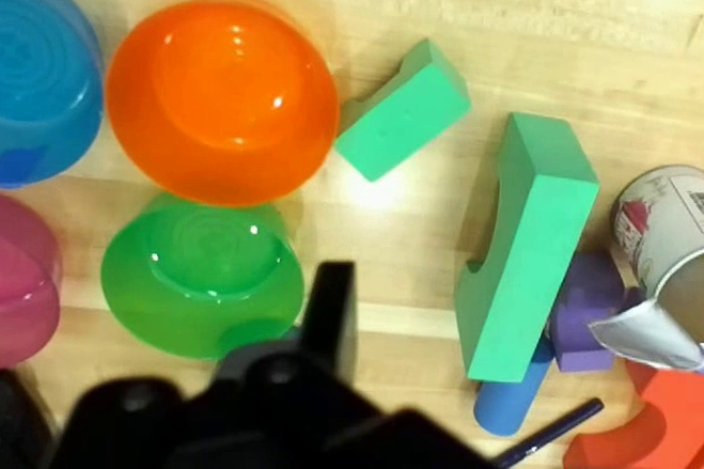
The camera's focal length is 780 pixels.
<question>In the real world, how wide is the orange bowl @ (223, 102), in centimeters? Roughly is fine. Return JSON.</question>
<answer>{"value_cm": 12}</answer>
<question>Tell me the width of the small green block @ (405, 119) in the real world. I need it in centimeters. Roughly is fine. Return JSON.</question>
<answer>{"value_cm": 4}</answer>
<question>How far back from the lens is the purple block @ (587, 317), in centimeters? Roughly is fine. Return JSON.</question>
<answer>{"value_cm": 48}</answer>
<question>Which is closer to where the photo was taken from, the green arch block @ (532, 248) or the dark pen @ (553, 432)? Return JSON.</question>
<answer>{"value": "green arch block"}</answer>
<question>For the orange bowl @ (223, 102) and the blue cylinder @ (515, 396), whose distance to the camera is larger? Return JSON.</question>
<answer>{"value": "blue cylinder"}</answer>
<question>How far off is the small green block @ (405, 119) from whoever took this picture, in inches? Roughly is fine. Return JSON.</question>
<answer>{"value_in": 16}</answer>
